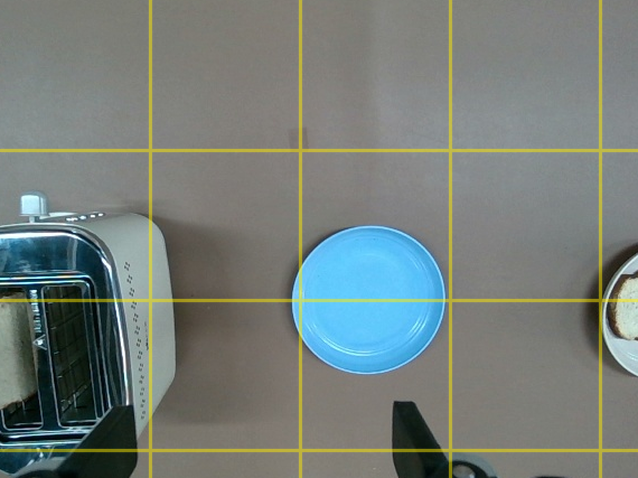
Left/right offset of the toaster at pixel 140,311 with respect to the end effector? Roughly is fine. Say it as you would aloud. left: fifteen centimetres
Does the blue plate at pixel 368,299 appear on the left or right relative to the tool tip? right
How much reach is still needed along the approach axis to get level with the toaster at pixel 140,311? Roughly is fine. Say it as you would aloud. twenty-eight centimetres
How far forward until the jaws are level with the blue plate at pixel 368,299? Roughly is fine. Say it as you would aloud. forty-one centimetres
